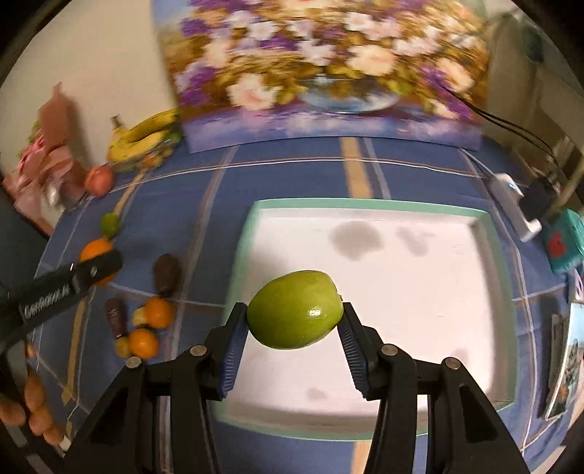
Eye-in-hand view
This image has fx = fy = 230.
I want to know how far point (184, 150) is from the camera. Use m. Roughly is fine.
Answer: 0.41 m
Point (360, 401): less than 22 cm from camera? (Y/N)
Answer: Y
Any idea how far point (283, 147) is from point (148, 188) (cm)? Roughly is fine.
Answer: 27 cm
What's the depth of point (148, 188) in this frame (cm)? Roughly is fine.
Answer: 36 cm
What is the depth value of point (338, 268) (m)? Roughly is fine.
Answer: 0.23 m
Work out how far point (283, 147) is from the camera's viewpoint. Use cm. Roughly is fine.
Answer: 35 cm
